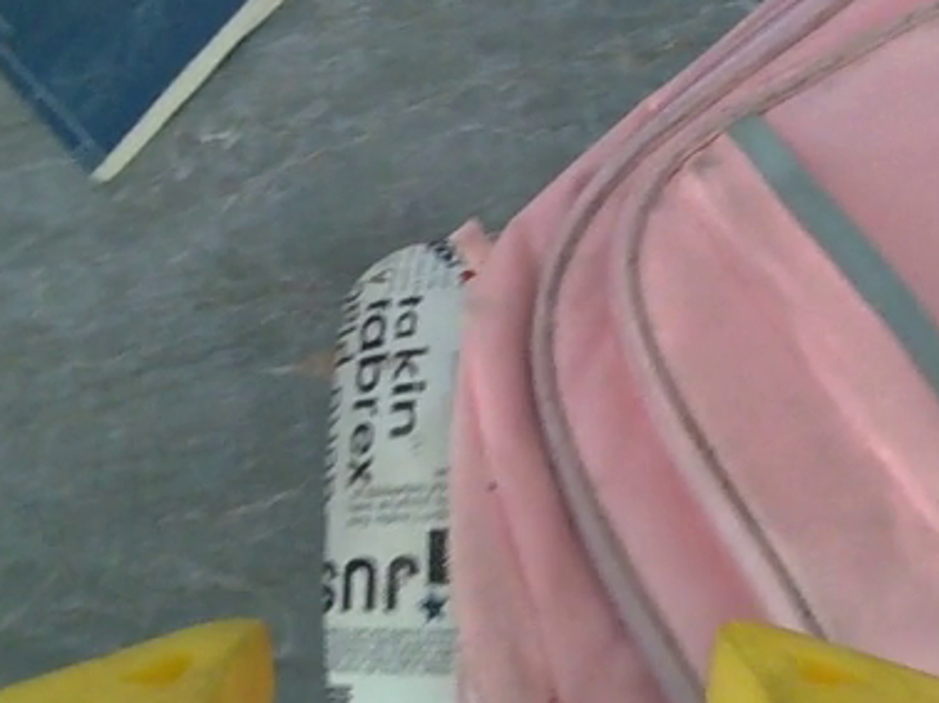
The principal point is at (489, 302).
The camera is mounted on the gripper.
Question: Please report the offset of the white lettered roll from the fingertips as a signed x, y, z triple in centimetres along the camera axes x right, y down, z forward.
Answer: -2.9, 2.8, 20.1

